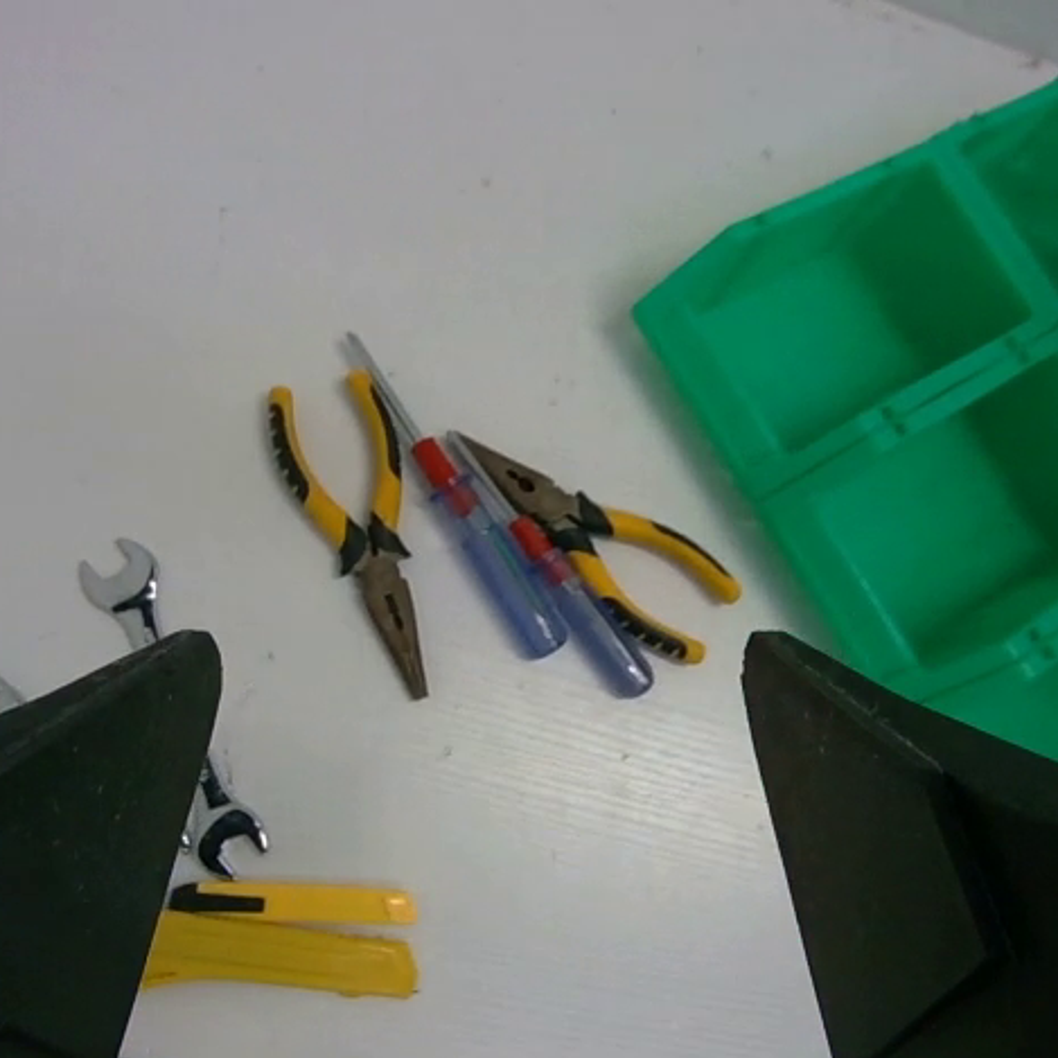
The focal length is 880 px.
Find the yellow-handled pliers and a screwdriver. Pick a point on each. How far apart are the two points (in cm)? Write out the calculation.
Yellow-handled pliers: pixel (569, 519), depth ≈ 43.7 cm
Screwdriver: pixel (540, 630), depth ≈ 41.6 cm
Gap in the image plane ≈ 5.5 cm
Depth gap = 43.7 − 41.6 = 2.1 cm
Distance = √(gap in the image plane² + depth gap²) = √(5.5² + 2.1²) = 5.9 cm
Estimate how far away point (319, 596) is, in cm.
41.0
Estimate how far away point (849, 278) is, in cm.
52.1
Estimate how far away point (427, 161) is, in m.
0.484
